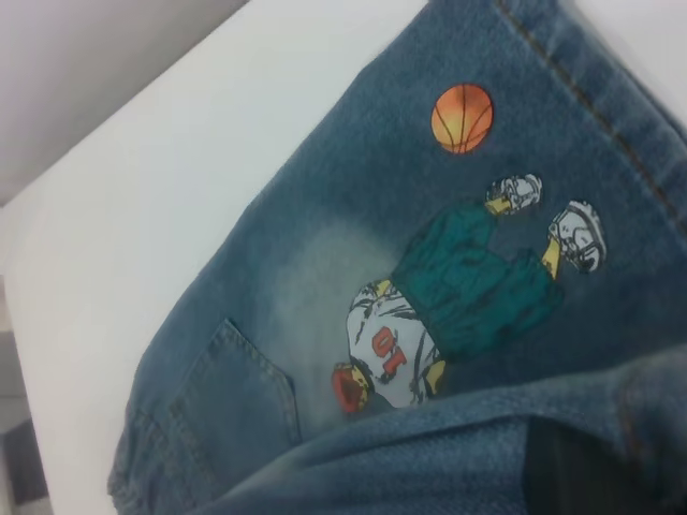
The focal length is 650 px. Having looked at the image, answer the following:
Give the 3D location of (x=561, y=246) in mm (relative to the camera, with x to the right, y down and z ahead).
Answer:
(82, -6, 239)

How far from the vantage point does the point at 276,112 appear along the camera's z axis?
0.33 metres

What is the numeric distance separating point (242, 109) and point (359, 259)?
0.11 m

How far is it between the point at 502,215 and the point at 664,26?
0.09 m

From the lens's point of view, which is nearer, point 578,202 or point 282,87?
point 578,202

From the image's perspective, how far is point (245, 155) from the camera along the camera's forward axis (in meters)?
0.36

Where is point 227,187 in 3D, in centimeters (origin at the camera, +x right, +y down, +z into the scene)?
(-6.4, -4.4, 37.5)

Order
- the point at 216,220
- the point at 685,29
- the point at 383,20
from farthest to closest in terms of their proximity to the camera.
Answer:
the point at 216,220
the point at 383,20
the point at 685,29

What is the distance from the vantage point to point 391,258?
0.29 metres

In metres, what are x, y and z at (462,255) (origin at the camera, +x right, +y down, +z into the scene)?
(0.051, -0.003, 0.268)

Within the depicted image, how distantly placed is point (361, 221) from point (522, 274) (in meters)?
0.09

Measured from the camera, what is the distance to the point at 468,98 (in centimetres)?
25.7

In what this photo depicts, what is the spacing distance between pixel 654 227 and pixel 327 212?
0.496 ft

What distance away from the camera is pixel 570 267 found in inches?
9.32

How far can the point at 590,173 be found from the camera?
23.0 centimetres

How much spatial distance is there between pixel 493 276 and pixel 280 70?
0.498 ft

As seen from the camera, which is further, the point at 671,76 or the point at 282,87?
the point at 282,87

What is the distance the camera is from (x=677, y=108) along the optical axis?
19.5 cm

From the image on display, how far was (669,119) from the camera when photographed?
0.20 metres

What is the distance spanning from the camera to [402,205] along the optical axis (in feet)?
0.96

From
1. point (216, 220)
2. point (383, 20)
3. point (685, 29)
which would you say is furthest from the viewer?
point (216, 220)

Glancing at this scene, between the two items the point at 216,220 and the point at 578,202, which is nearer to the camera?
the point at 578,202

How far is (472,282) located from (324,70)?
122 mm
